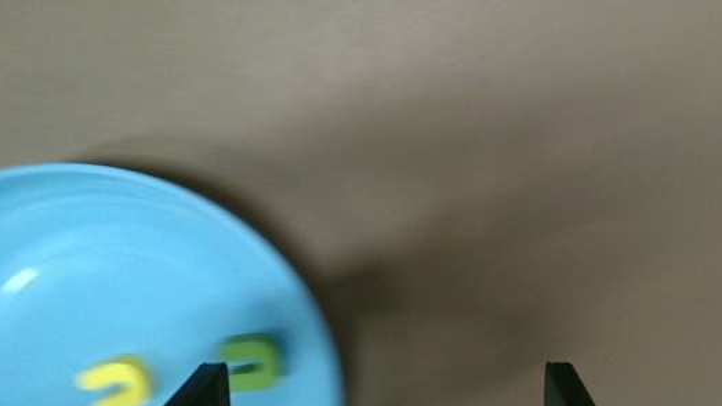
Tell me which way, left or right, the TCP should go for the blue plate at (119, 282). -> Left.
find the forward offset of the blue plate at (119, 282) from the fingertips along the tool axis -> 6.2 cm.
